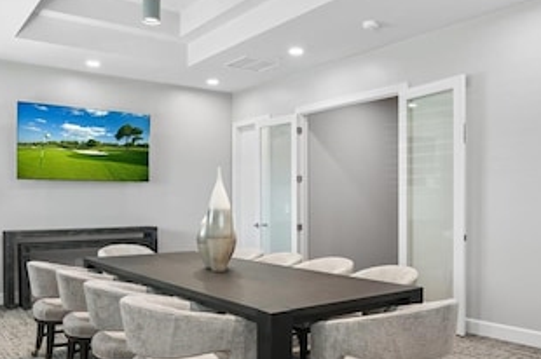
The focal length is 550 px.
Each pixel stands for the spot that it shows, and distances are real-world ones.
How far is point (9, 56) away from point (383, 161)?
15.5 feet

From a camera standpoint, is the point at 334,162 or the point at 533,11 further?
the point at 334,162

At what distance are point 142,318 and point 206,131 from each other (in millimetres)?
5863

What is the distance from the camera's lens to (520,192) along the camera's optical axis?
14.5 ft

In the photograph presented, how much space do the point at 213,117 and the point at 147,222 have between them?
1.80 meters

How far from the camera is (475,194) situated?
15.6 feet

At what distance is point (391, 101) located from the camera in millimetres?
7413

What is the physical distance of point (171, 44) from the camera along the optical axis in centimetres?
662

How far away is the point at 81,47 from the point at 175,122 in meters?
2.01

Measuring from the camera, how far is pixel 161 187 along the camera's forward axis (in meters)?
7.88

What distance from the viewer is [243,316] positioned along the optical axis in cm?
261

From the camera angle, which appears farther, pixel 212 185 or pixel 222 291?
pixel 212 185

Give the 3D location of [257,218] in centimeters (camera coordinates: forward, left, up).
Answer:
(775, 15, -56)

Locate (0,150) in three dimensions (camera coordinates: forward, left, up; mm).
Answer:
(6884, 3087, 319)

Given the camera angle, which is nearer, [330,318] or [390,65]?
[330,318]

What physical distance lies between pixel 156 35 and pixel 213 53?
0.69 meters

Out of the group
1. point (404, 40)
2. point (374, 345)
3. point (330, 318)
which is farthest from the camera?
point (404, 40)

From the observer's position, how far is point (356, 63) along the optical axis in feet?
20.1

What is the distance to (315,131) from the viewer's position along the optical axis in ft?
23.9

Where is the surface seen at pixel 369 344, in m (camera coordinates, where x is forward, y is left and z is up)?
(2.38, -0.44, -0.74)

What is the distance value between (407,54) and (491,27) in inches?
38.3

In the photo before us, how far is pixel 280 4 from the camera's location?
5106mm

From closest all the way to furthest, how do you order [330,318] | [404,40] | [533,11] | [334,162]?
[330,318] → [533,11] → [404,40] → [334,162]
